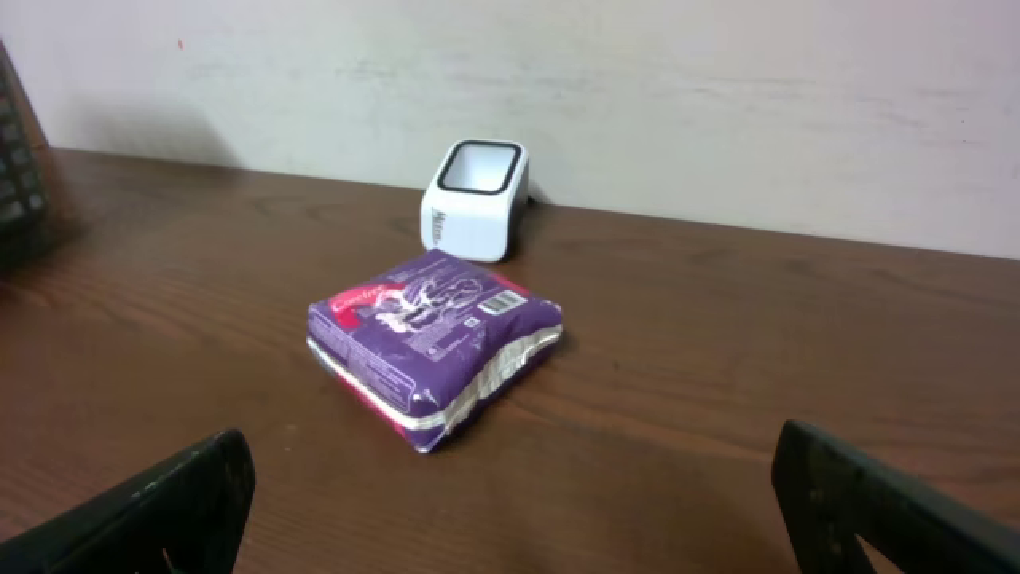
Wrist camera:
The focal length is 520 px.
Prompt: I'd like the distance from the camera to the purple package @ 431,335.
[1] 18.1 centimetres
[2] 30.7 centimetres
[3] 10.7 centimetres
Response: [2]

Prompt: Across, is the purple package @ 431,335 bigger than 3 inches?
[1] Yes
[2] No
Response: [1]

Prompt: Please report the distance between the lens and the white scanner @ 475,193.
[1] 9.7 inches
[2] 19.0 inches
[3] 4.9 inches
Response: [2]

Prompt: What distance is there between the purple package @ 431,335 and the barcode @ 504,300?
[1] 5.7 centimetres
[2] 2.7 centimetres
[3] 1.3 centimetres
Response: [1]

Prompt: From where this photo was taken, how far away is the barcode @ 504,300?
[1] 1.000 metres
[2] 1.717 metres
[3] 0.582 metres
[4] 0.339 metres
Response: [4]

